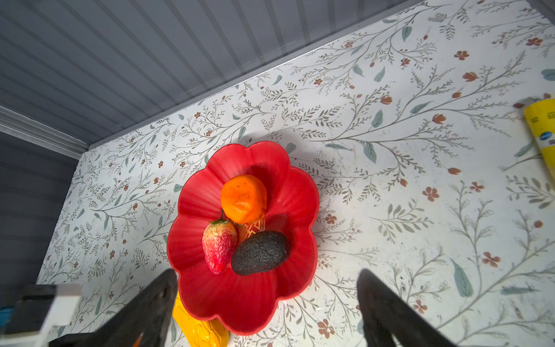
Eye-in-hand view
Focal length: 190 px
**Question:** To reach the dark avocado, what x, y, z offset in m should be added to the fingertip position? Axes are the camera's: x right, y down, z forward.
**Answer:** (-0.006, 0.052, 0.162)

